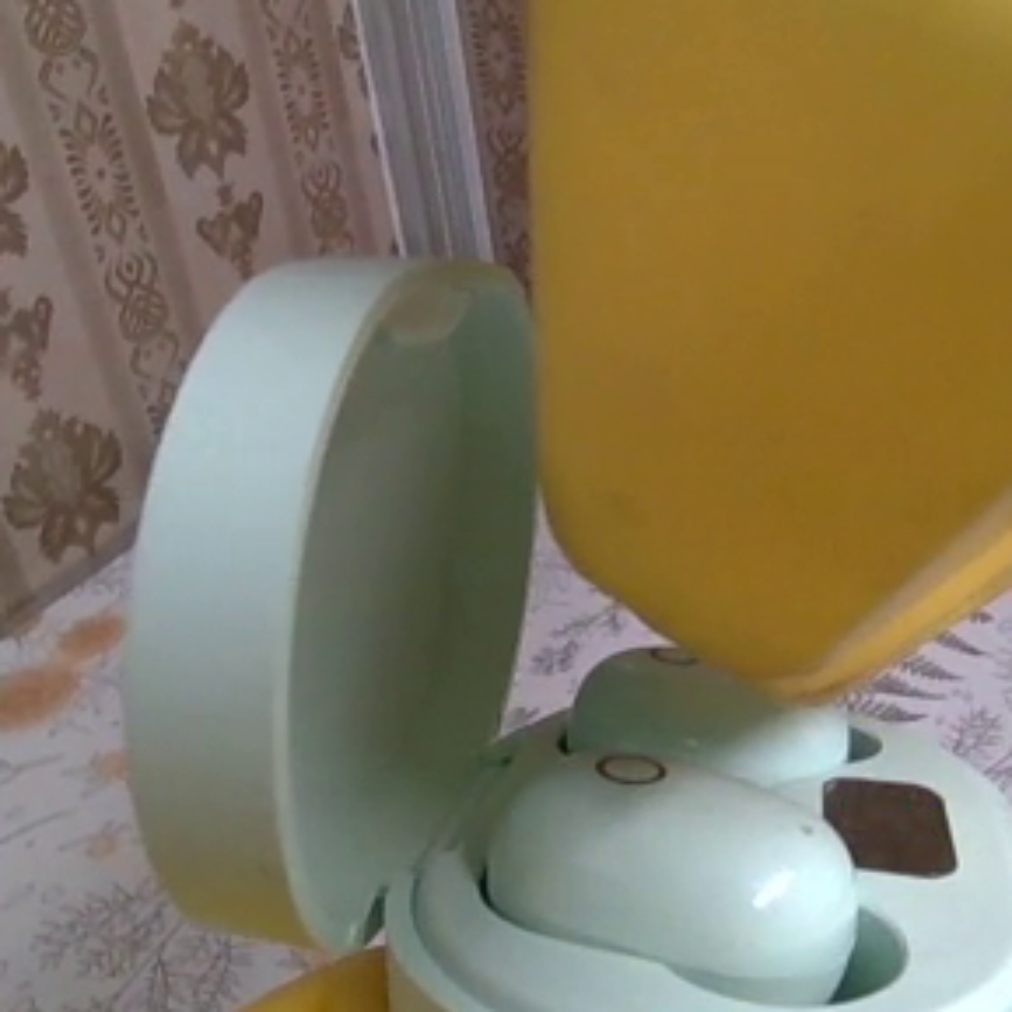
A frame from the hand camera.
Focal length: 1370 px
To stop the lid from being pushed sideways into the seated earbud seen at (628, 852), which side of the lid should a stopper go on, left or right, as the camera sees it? right
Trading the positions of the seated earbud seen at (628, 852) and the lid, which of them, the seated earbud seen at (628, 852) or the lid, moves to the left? the seated earbud
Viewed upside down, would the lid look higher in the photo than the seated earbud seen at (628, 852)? no
